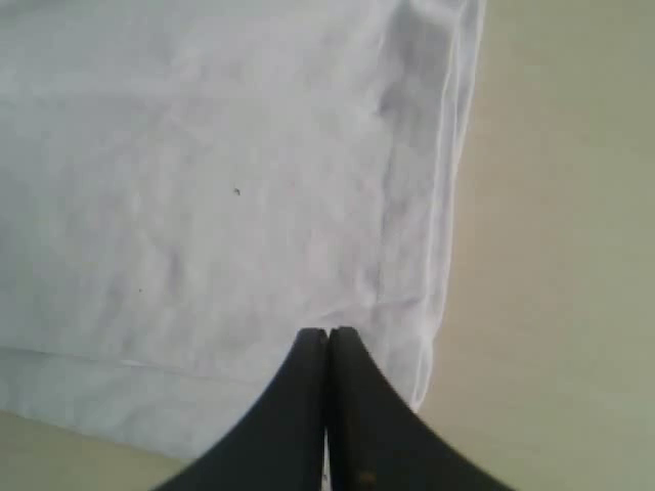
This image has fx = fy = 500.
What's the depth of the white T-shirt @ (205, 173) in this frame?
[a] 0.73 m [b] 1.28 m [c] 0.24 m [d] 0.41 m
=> c
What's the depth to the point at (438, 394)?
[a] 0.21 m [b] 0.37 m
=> a
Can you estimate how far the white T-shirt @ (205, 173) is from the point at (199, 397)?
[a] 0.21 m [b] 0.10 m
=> b
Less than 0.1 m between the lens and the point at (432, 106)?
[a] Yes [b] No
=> b
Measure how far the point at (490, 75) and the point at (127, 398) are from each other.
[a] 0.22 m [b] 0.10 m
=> a
